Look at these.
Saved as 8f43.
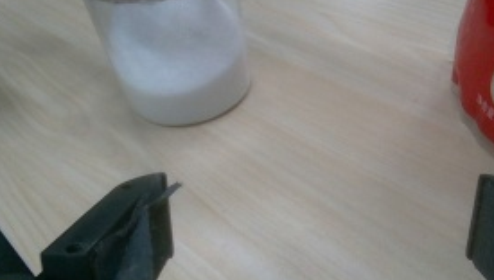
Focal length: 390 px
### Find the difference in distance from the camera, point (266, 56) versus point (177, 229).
Approximately 98 millimetres.

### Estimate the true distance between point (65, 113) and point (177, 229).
Approximately 129 millimetres.

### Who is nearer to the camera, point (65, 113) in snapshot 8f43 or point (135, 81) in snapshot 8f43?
Point (135, 81) in snapshot 8f43.

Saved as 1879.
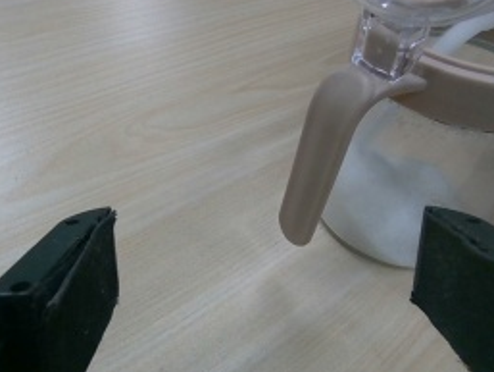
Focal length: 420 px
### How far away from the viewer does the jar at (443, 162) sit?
Approximately 150 millimetres.

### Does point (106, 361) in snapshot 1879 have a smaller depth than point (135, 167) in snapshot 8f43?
Yes.

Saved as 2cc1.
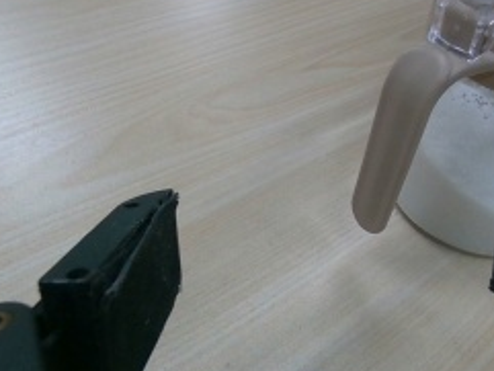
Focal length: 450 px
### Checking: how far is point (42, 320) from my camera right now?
Approximately 71 millimetres.

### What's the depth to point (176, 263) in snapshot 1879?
Approximately 179 millimetres.

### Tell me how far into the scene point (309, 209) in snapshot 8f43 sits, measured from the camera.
Approximately 181 millimetres.

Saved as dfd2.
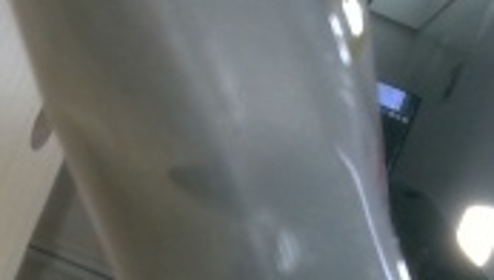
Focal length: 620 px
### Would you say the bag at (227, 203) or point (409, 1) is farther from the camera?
Point (409, 1).

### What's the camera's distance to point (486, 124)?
Approximately 3783 millimetres.

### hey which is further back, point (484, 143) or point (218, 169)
Point (484, 143).

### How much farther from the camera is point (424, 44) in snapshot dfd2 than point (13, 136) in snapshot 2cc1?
3791 millimetres.

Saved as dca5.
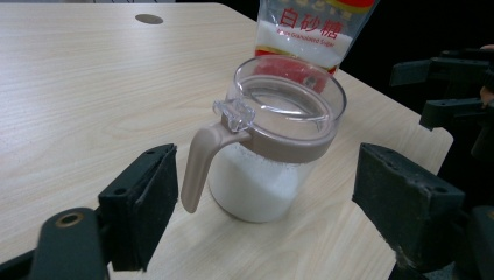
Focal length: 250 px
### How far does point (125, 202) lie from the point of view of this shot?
Approximately 64 millimetres.

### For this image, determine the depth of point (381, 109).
Approximately 421 millimetres.

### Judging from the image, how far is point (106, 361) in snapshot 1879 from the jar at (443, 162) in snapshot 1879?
Approximately 139 millimetres.

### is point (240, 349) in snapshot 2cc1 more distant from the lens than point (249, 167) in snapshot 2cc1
No.

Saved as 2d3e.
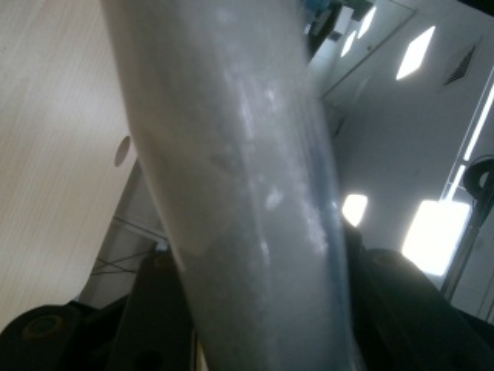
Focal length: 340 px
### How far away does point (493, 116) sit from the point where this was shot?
Approximately 2888 millimetres.

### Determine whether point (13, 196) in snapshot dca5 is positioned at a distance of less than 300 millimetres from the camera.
Yes.

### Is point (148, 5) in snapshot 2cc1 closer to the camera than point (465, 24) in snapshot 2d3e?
Yes.

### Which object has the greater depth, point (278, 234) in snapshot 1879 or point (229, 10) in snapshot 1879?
Point (229, 10) in snapshot 1879.

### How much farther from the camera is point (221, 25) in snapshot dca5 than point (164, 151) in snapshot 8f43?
316 millimetres.

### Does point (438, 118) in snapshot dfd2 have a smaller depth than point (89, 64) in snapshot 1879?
No.

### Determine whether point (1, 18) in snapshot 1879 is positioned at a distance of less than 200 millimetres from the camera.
No.

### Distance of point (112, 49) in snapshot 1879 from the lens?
Approximately 314 millimetres.

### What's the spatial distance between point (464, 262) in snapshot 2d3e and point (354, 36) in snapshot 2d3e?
Approximately 2733 millimetres.

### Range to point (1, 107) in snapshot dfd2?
Approximately 436 millimetres.

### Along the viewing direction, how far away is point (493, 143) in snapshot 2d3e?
Approximately 2880 millimetres.

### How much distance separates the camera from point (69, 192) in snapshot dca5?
Approximately 188 millimetres.

